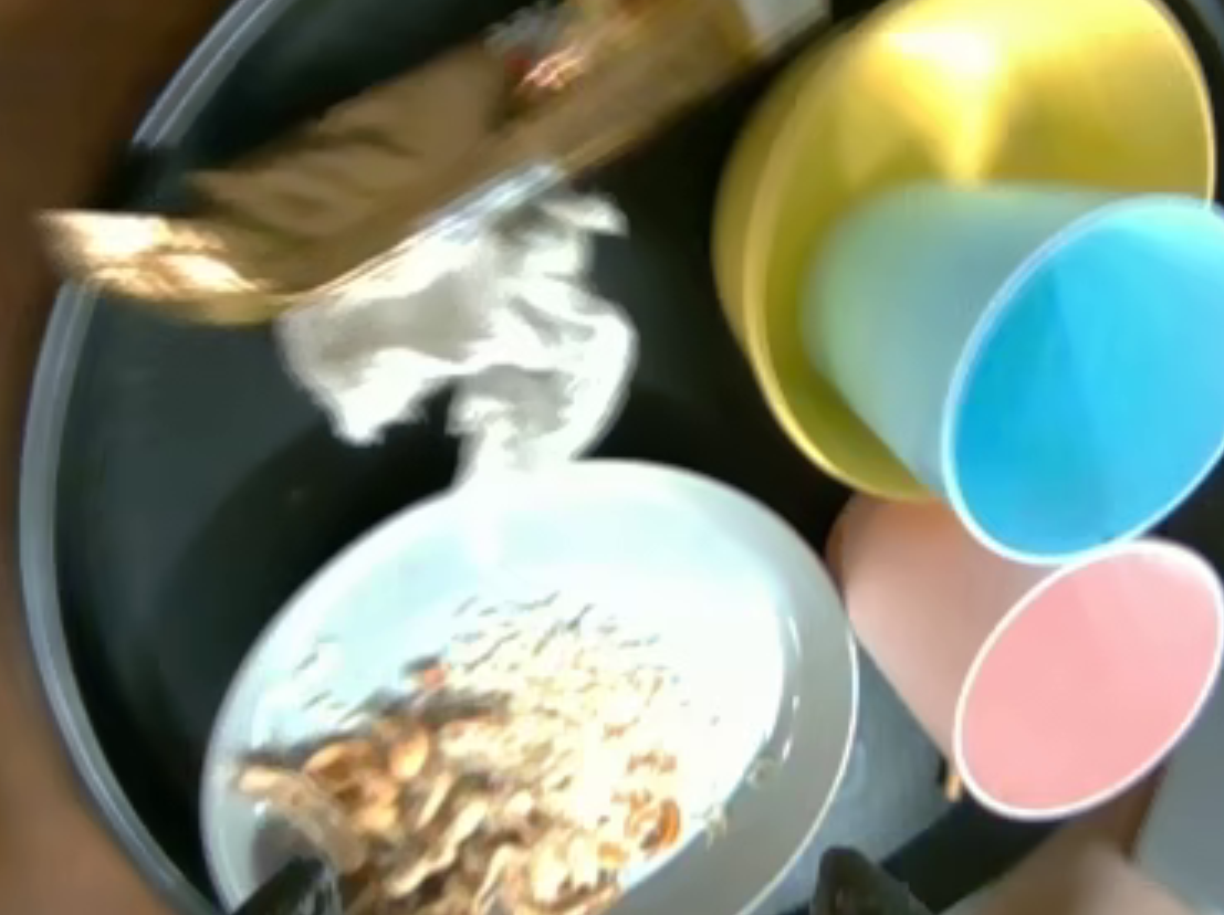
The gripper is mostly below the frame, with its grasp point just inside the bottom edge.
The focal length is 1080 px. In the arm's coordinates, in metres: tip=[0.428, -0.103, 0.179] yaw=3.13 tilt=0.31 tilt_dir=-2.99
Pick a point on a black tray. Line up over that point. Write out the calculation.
Black tray: pixel (197, 492)
Where the gripper would land: (358, 401)
Gap right in the picture ≈ -0.037 m
Gap up in the picture ≈ -0.025 m
Picture right, in the arm's axes = (cos(yaw), sin(yaw)) = (cos(3.13), sin(3.13)) = (-1.000, 0.012)
Picture up, in the arm's axes = (-sin(yaw), cos(yaw)) = (-0.012, -1.000)
Move = gap right × picture right + gap up × picture up = -0.037 × (-1.000, 0.012) + (-0.025) × (-0.012, -1.000) = (0.037, 0.025) m
New position = tip + move = (0.428, -0.103) + (0.037, 0.025) = (0.465, -0.078) m
Distance to move = √(0.037² + 0.025²) = 0.045 m
Lined up before moving (within 0.02 m)? 0.045 ≥ 0.02, so no
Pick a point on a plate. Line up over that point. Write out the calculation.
Plate: pixel (625, 538)
Where the gripper would land: (358, 401)
Gap right in the picture ≈ 0.070 m
Gap up in the picture ≈ -0.048 m
Picture right, in the arm's axes = (cos(yaw), sin(yaw)) = (cos(3.13), sin(3.13)) = (-1.000, 0.012)
Picture up, in the arm's axes = (-sin(yaw), cos(yaw)) = (-0.012, -1.000)
Move = gap right × picture right + gap up × picture up = 0.070 × (-1.000, 0.012) + (-0.048) × (-0.012, -1.000) = (-0.069, 0.049) m
New position = tip + move = (0.428, -0.103) + (-0.069, 0.049) = (0.359, -0.054) m
Distance to move = √((-0.069)² + 0.049²) = 0.085 m
Lined up before moving (within 0.02 m)? 0.085 ≥ 0.02, so no
